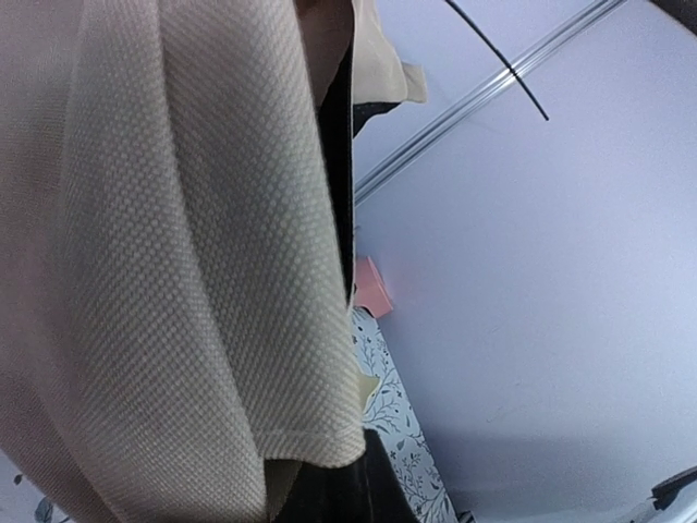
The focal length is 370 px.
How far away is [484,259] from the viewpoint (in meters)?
0.672

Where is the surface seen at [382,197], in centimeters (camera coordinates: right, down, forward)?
(8.7, -13.5, 84.7)

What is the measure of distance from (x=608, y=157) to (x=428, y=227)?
394 millimetres

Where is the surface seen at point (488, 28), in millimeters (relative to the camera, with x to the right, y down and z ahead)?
(276, -437, 586)

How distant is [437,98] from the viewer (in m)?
0.710

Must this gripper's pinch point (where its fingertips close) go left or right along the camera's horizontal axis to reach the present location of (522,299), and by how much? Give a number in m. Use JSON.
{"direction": "right", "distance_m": 0.318}

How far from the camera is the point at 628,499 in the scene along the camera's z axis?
0.404m

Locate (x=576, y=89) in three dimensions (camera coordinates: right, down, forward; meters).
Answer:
(0.470, -0.338, 0.601)

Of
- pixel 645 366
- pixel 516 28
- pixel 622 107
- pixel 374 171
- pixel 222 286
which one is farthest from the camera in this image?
pixel 374 171

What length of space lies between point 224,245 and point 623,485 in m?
0.721

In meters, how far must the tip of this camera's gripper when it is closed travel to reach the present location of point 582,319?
0.602

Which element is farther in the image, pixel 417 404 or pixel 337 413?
pixel 417 404

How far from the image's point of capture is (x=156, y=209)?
1.87 inches

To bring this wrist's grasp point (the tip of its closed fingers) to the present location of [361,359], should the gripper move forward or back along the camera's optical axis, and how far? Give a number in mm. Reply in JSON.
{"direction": "forward", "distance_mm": 521}

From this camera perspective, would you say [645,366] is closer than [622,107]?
Yes

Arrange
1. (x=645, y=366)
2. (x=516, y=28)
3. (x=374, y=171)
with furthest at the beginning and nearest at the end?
1. (x=374, y=171)
2. (x=516, y=28)
3. (x=645, y=366)

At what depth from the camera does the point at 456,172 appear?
0.742m

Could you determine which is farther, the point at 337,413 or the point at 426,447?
the point at 426,447

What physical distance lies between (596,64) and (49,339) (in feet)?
2.891

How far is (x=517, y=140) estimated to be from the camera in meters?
0.669

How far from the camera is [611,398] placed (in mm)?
476

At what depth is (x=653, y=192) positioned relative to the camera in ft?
1.600

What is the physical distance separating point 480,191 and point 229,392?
2.381ft

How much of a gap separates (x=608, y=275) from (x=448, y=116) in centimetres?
46.5

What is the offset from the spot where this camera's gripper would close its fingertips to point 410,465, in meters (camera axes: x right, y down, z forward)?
(0.106, 0.291, 0.443)

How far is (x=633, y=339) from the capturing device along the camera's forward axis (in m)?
0.475

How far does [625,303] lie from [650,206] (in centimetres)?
17.6
